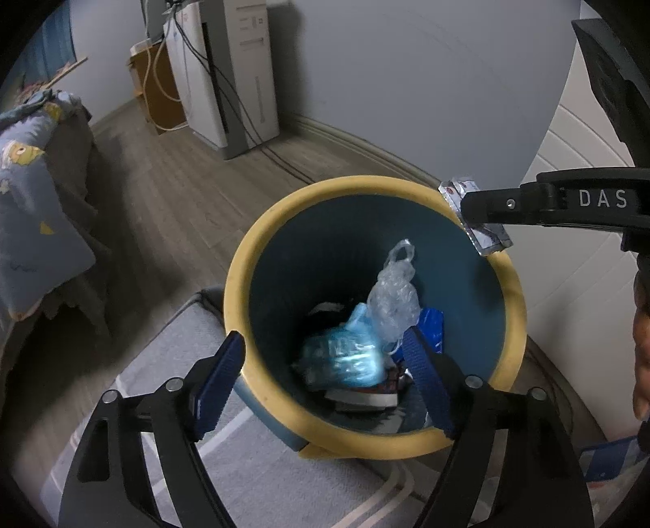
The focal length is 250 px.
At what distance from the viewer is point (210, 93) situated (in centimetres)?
54.3

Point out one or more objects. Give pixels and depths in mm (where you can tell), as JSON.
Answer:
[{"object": "grey rug", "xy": [171, 366], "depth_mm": 178}, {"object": "clear plastic bag", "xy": [396, 297]}]

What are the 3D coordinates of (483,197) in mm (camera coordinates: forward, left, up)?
(117, -89, 40)

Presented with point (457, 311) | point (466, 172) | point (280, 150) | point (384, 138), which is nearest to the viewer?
point (457, 311)

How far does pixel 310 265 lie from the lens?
29.8 centimetres

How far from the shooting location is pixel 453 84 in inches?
14.13

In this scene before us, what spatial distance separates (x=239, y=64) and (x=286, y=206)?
2.133 ft

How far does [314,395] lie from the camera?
0.964 ft

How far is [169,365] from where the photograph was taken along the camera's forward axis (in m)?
0.18

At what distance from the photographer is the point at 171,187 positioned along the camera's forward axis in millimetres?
685

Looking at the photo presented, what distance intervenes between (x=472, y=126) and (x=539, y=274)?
12.82 inches

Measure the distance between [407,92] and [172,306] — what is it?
0.71 m

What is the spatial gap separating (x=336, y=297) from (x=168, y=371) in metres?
0.26

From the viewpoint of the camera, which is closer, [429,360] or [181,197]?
[429,360]

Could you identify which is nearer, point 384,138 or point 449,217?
point 449,217

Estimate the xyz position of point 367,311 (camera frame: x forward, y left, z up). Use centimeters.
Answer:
(32.2, -5.4, -5.7)

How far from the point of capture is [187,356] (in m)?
0.18

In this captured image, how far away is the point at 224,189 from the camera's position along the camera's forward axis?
2.168 ft
